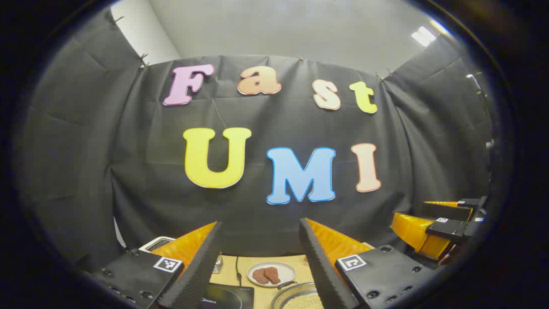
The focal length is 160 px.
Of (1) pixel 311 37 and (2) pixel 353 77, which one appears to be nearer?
(2) pixel 353 77

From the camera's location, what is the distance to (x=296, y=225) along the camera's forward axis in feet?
2.430

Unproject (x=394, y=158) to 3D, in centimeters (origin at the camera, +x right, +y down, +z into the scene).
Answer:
(81.8, 3.3, 86.6)

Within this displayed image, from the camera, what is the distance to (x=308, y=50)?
1.901 m

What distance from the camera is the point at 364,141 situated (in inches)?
34.85

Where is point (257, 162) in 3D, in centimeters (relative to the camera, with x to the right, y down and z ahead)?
(-7.9, 4.6, 76.9)

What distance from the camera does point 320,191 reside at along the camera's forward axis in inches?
30.43

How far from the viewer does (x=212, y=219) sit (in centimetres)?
68.4

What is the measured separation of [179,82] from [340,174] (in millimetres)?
1142

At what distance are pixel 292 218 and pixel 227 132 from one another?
59.3 centimetres

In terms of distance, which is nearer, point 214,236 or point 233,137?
point 214,236

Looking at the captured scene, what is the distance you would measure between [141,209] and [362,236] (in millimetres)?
1292

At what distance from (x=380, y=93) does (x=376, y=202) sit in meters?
0.986

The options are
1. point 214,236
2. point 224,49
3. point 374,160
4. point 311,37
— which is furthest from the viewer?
point 224,49

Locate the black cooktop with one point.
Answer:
(224, 306)

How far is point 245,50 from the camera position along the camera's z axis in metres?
1.996

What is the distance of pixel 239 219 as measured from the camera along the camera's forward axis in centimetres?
70.8

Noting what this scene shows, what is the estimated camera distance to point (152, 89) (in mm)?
735
